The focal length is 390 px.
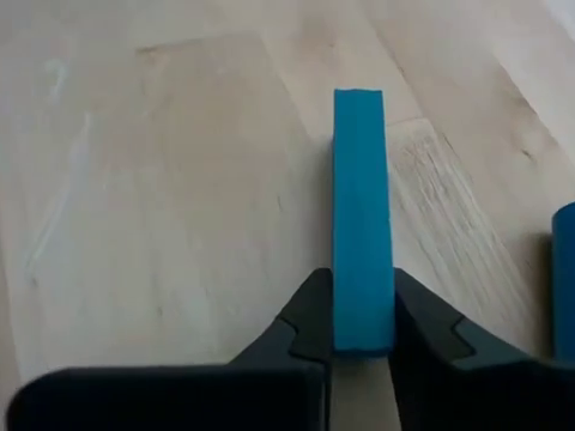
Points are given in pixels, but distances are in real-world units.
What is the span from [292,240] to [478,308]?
60mm

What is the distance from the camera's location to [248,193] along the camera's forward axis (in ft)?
0.401

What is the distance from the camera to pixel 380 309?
8.6 cm

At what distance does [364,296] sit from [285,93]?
8.3 centimetres

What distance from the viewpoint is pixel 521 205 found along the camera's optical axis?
129 mm

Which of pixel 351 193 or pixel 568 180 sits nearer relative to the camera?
pixel 351 193

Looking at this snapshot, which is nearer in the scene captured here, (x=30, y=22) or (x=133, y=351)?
(x=133, y=351)

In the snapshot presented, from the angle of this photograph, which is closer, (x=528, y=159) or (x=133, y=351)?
(x=133, y=351)

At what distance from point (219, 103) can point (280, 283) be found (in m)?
0.066

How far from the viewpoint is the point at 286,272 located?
0.113 m

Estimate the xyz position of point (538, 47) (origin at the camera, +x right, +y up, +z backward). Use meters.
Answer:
(0.113, 0.076, -0.164)

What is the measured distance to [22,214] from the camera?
0.114m

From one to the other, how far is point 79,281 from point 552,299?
5.49 inches

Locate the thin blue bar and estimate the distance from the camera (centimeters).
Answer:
(359,216), 9.5 centimeters

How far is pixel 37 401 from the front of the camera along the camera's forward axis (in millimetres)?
39

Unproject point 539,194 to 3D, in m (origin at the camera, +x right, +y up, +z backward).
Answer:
(0.091, 0.008, -0.132)

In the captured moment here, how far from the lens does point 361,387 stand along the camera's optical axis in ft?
0.333

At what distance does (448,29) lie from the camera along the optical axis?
0.163 metres
